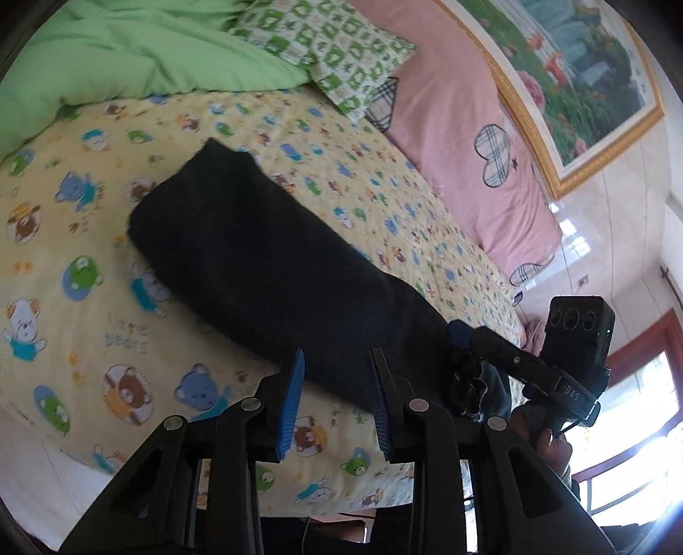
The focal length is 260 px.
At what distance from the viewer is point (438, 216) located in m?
0.652

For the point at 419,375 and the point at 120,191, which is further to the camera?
the point at 419,375

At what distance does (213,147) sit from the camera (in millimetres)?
152

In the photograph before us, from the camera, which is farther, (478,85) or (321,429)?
(478,85)

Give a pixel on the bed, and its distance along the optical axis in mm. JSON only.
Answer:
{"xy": [239, 124], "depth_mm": 272}

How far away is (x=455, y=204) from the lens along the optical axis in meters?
0.733

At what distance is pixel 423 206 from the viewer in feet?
1.969

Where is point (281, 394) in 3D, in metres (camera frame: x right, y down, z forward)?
(-0.019, 0.037, 0.082)

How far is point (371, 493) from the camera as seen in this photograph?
0.633ft

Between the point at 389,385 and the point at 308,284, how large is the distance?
120mm

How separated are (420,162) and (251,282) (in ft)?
2.111

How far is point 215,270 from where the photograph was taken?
0.449ft

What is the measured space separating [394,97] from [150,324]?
0.676 m

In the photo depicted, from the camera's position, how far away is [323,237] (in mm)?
225

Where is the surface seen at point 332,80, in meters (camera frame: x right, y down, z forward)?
(-0.008, -0.414, 0.413)

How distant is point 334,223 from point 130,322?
25.6 cm

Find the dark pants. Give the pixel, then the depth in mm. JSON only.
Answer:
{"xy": [265, 265], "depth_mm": 170}

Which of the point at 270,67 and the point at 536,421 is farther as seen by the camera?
the point at 270,67

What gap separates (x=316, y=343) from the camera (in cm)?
18.3
